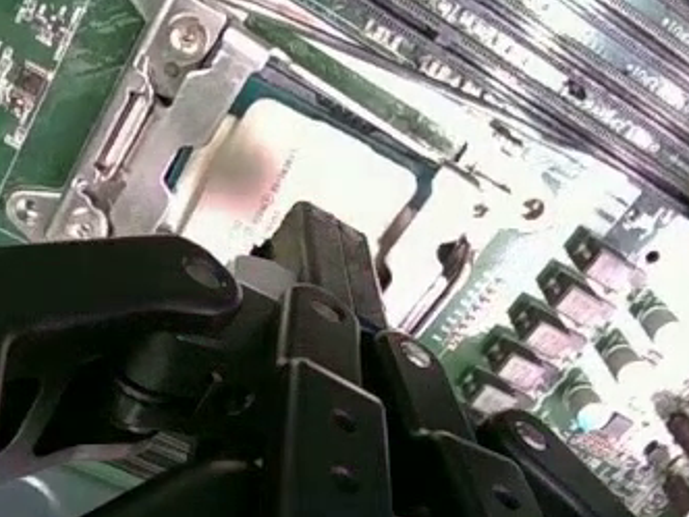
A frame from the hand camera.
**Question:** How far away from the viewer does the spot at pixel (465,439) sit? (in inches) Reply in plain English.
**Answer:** Seen from the camera, the spot at pixel (465,439) lies at a depth of 4.4 in.

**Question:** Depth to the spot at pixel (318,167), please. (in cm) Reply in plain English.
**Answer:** The distance from the camera to the spot at pixel (318,167) is 16.8 cm.

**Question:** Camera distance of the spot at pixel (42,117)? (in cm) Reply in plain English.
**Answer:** The distance from the camera to the spot at pixel (42,117) is 16.6 cm.

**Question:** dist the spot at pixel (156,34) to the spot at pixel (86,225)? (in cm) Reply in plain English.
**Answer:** In the real scene, the spot at pixel (156,34) and the spot at pixel (86,225) are separated by 4.3 cm, point to point.

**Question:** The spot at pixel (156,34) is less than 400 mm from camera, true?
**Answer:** Yes

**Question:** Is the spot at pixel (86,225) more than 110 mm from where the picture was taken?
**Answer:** Yes

